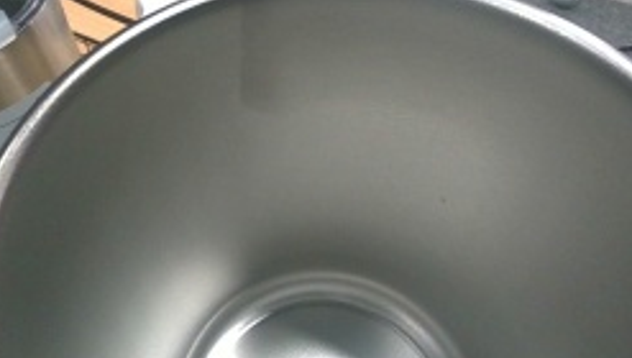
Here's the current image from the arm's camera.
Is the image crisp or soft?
The image looks soft and slightly blurry.
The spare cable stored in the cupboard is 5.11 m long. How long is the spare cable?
The spare cable is 5.11 m long.
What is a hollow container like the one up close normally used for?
Holding things, such as liquids
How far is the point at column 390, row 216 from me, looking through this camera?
11.3 cm
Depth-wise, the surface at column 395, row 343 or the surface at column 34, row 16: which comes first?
the surface at column 395, row 343
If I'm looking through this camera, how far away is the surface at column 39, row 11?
20.2 cm
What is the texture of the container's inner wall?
It is smooth with a dull metallic sheen.
